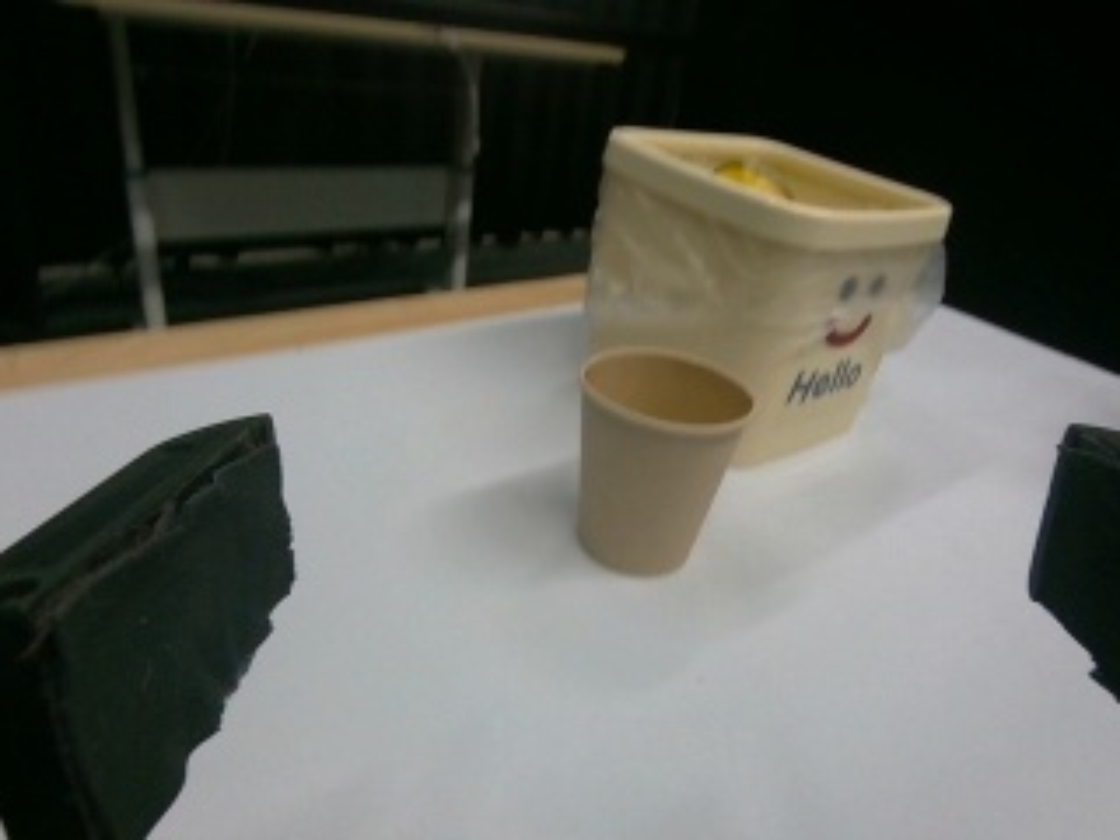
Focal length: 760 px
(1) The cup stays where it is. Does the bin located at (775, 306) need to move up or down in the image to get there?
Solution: down
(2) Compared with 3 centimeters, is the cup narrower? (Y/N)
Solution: N
